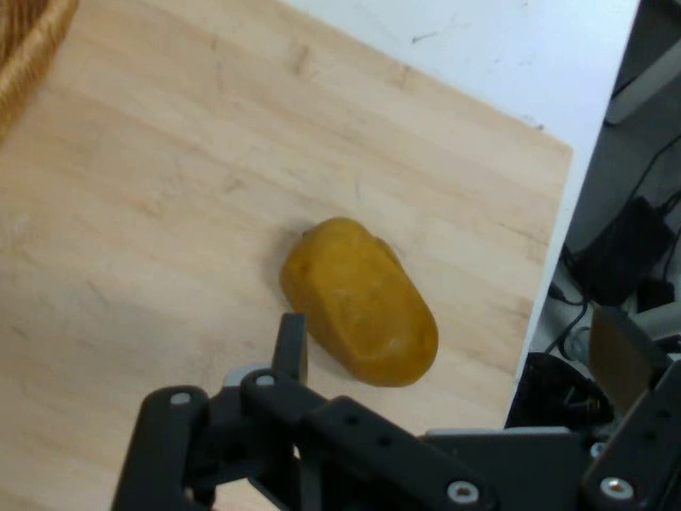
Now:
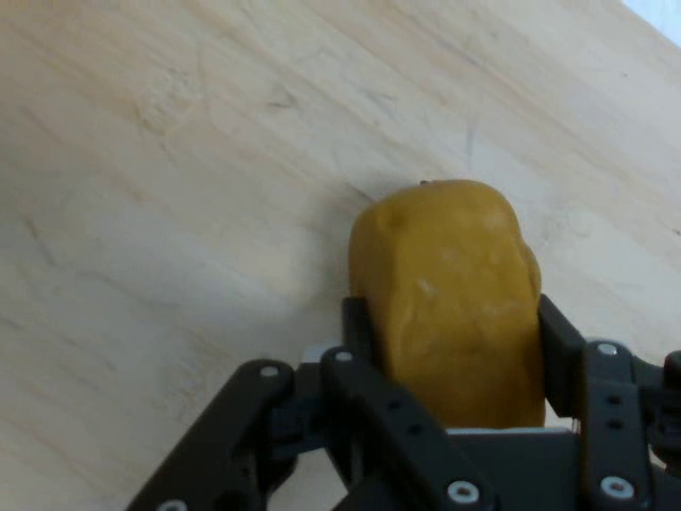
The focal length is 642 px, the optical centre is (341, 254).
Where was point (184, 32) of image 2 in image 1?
[165, 153]
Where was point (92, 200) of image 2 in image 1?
[125, 264]
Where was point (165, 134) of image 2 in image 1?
[163, 217]
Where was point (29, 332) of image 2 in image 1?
[101, 348]
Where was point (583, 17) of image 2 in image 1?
[420, 99]
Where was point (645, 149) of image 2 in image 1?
[474, 176]
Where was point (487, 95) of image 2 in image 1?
[364, 159]
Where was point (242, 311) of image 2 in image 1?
[228, 317]
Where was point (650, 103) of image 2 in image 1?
[473, 146]
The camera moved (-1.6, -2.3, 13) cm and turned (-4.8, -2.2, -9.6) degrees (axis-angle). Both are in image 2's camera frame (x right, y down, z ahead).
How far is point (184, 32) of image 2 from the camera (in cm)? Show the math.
Same point in image 1: (165, 153)
Lens distortion: small
Corrected for the turn = (165, 153) rotated by (4.8, 2.2, 9.6) degrees = (212, 72)
Shift in y = 72 - 32 = 40 px
Pixels from centre = 72 - 254 = -182 px
Depth = (focal length · move down - pixels from centre · move ahead) / shift = (642 · (-2.3) - (-182) · 13) / 40 = (-1476.6 - (-2366)) / 40 = 889.4 / 40 = 22.2 cm
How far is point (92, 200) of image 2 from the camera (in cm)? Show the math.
Same point in image 1: (125, 264)
Lens distortion: small
Corrected for the turn = (125, 264) rotated by (4.8, 2.2, 9.6) degrees = (157, 177)
Shift in x = 157 - 92 = 65 px
Pixels from centre = 157 - 341 = -184 px
Depth = (focal length · move right - pixels from centre · move ahead) / shift = (642 · (-1.6) - (-184) · 13) / 65 = (-1027.2 - (-2392)) / 65 = 1364.8 / 65 = 21.0 cm
